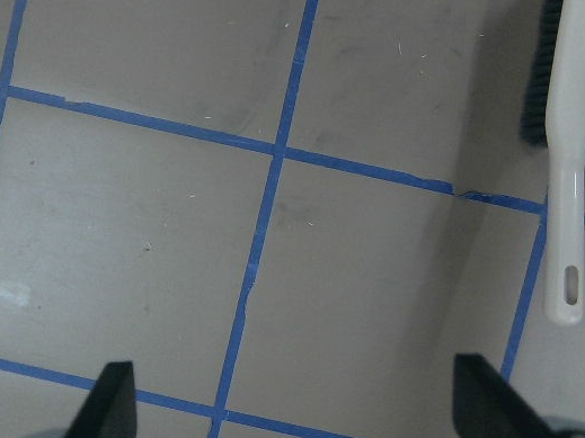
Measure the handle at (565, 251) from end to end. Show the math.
Actual span ≈ 12.1 cm
Opposite edges: (563, 324), (568, 159)
Apparent span = √((568 − 563)² + (324 − 159)²) = 165 px
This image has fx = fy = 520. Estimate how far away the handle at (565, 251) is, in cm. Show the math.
Distance from the camera = focal length × actual span / apparent span = 520 × 12.1 / 165 = 38.1 cm
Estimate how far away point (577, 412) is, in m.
0.459
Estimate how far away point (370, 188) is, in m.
0.451
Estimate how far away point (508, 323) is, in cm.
45.6
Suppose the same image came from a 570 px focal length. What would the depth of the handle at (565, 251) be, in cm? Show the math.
Distance from the camera = focal length × actual span / apparent span = 570 × 12.1 / 165 = 41.8 cm
